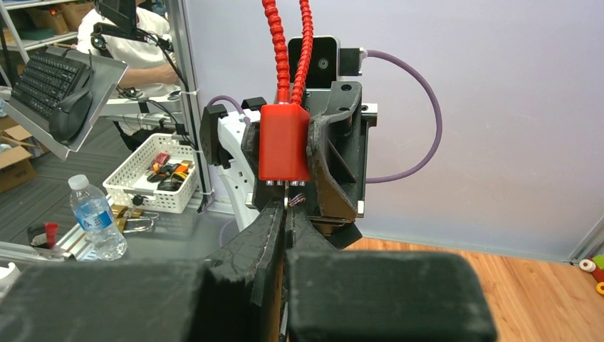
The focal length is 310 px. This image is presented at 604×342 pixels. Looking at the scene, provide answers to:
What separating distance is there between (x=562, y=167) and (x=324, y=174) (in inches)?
30.97

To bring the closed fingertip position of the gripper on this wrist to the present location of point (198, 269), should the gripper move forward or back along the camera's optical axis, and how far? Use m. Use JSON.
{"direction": "back", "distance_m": 0.115}

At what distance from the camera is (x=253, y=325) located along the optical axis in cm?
6.1

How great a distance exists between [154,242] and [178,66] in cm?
42.6

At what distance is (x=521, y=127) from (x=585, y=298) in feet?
1.34

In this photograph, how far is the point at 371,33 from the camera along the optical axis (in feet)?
1.93

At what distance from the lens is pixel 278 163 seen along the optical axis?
0.393 ft

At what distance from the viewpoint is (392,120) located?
2.229ft

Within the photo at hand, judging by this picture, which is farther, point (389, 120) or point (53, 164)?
point (53, 164)

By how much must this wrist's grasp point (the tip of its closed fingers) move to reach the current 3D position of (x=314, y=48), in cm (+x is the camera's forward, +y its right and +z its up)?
(9.4, 1.8, 11.5)

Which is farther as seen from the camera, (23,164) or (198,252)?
(23,164)

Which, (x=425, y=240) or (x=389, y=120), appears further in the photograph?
(x=425, y=240)

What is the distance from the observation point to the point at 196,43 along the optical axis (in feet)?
2.15

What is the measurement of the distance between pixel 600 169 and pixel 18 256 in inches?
52.20

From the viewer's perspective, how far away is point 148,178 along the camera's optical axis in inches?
37.12

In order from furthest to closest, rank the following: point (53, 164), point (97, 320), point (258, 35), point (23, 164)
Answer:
point (53, 164) → point (23, 164) → point (258, 35) → point (97, 320)

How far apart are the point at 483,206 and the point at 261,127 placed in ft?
2.65

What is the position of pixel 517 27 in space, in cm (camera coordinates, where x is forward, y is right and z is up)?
(54.2, 39.2, 25.4)

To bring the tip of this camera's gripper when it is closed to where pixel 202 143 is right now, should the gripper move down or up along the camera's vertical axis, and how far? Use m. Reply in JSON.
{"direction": "up", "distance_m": 0.060}

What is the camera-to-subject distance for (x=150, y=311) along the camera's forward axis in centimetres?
3.0

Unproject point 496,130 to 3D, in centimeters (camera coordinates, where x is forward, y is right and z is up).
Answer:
(65.2, 42.6, 8.3)

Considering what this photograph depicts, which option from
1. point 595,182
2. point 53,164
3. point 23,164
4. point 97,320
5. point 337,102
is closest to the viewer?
point 97,320

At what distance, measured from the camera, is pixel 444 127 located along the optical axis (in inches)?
26.28

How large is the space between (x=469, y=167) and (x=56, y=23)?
4.50m

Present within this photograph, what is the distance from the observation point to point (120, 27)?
54.2cm

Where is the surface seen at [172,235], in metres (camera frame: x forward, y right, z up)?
(0.777, -0.324, -0.169)

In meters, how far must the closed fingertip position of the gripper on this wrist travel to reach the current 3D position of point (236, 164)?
0.36
